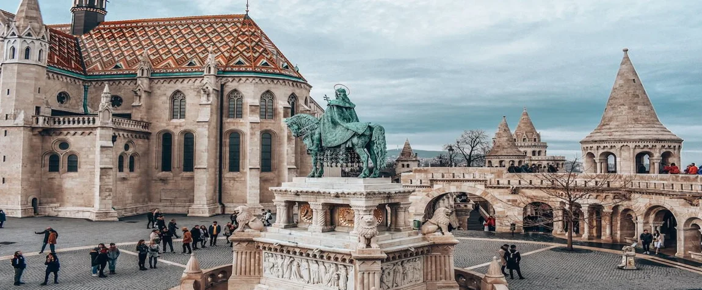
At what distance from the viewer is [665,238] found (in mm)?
23719

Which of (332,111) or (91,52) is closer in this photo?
(332,111)

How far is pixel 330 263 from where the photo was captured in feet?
35.8

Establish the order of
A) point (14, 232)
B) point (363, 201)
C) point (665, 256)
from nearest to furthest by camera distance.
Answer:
point (363, 201) → point (665, 256) → point (14, 232)

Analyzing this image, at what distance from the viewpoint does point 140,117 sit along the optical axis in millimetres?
32812

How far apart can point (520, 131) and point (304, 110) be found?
3269 centimetres

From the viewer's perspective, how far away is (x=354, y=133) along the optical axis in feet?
39.2

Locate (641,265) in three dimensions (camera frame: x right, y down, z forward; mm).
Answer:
(10300, 4280, 17469)

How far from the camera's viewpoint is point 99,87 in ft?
112

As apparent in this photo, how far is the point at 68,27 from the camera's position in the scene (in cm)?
3881

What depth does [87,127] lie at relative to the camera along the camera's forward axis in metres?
28.9

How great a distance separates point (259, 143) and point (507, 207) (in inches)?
639

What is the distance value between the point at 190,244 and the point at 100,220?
34.3 ft

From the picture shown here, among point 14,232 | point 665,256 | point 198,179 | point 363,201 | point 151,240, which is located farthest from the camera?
point 198,179

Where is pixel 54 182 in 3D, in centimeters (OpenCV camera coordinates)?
(-1759, 221, 2928)

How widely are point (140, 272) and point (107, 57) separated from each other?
2475 centimetres

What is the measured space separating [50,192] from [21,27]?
979cm

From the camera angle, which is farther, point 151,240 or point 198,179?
point 198,179

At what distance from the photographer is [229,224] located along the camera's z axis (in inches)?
825

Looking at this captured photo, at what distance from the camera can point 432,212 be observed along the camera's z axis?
30.3 m

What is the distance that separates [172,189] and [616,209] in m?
26.5

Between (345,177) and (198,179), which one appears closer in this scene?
(345,177)

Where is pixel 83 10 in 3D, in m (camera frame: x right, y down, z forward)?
(-20.67, -10.44, 38.19)
